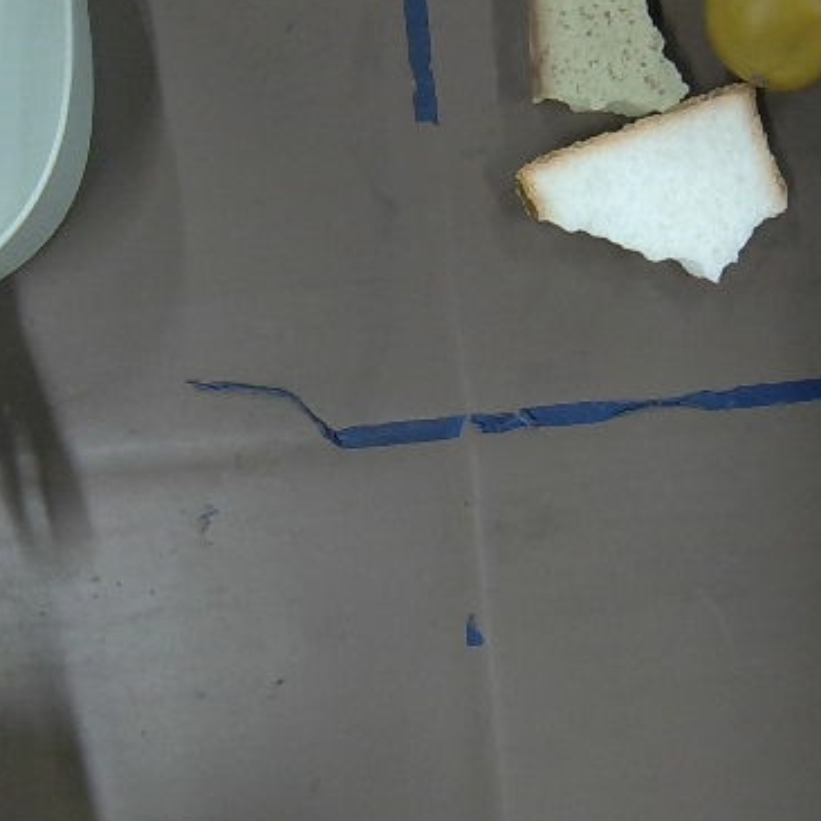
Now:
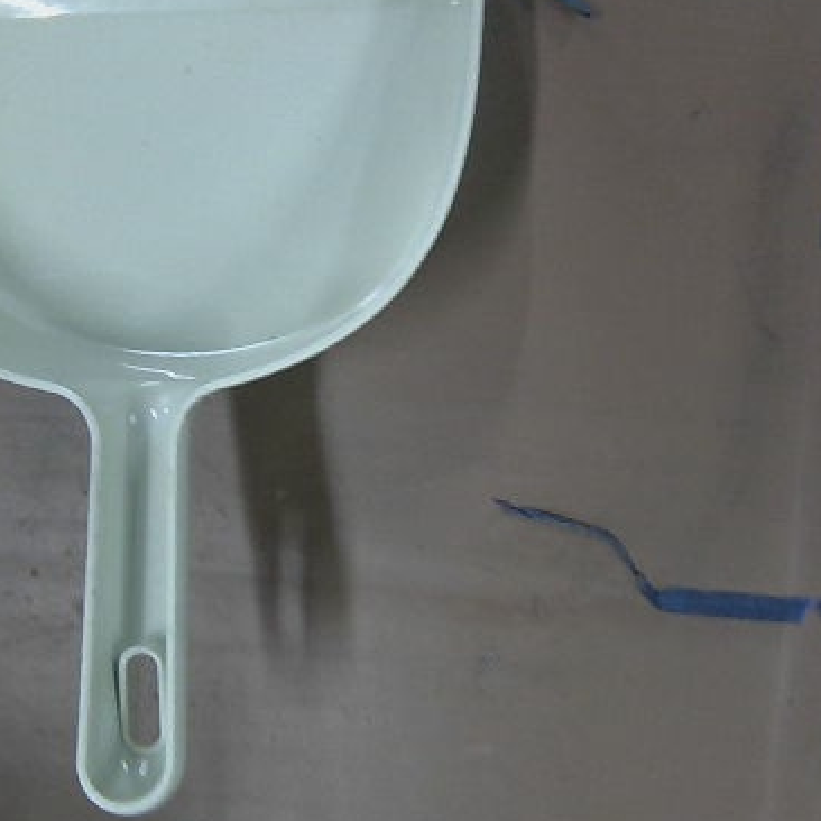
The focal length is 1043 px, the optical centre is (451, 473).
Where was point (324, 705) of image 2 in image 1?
[79, 579]
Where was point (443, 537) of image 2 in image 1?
[150, 419]
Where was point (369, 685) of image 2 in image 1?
[113, 555]
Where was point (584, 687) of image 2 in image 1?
[293, 524]
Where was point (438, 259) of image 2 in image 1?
[98, 185]
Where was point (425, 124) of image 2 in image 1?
[58, 73]
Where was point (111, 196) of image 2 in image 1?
out of view
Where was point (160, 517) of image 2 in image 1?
out of view
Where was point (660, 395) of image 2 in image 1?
[307, 268]
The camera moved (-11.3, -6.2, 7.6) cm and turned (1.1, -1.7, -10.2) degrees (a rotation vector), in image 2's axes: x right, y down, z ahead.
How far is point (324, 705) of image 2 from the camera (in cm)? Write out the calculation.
Match in image 1: (79, 579)
Lens distortion: small
Without the rotation = (79, 579) rotated by (-1.1, 1.7, 10.2) degrees = (98, 534)
Parallax in x = 98 - 324 = -226 px
Pixels from centre = 98 - 451 = -353 px
Depth = (focal length * move right - pixels from centre * move ahead) / parallax = (1043 * (-11.3) - (-353) * 7.6) / (-226) = (-11785.9 - (-2682.8)) / (-226) = -9103.1 / (-226) = 40.3 cm
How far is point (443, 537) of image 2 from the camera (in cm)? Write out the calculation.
Match in image 1: (150, 419)
Lens distortion: small
Without the rotation = (150, 419) rotated by (-1.1, 1.7, 10.2) degrees = (196, 390)
Parallax in x = 196 - 443 = -247 px
Pixels from centre = 196 - 451 = -255 px
Depth = (focal length * move right - pixels from centre * move ahead) / parallax = (1043 * (-11.3) - (-255) * 7.6) / (-247) = (-11785.9 - (-1938)) / (-247) = -9847.9 / (-247) = 39.9 cm
